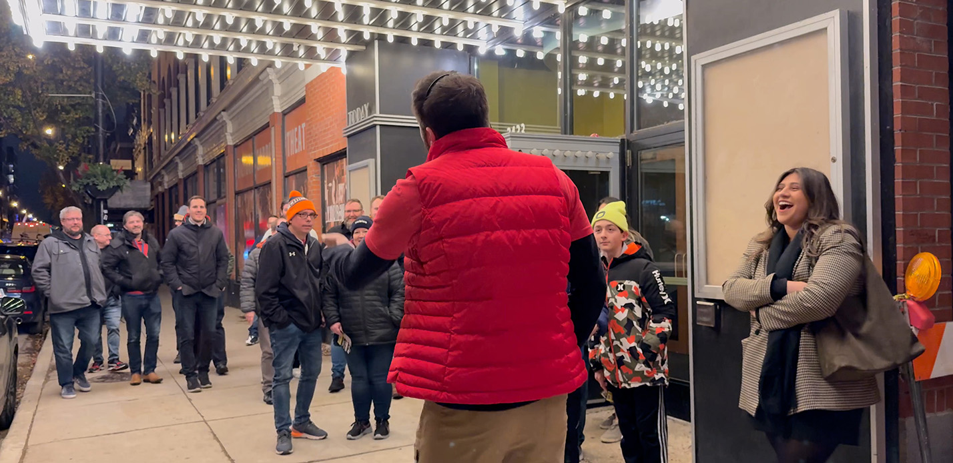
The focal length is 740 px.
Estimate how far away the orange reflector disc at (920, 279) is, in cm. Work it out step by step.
Endpoints: (922, 252), (922, 301)
Real size ≈ 23.3 cm
Size in pixels = 301 − 252 = 49 px
Distance from the camera = focal length × real size / size in pixels = 740 × 23.3 / 49 = 351.9 cm
